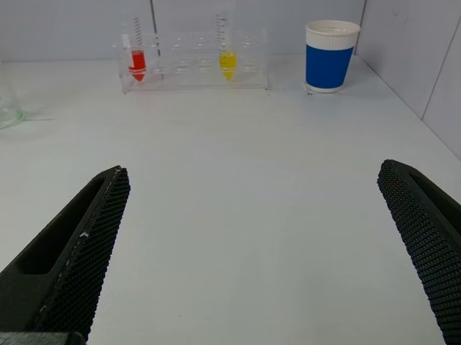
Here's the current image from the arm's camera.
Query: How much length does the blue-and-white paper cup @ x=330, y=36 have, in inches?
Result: 4.3
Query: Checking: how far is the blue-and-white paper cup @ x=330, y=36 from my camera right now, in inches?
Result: 17.6
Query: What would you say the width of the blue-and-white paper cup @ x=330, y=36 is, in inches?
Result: 2.5
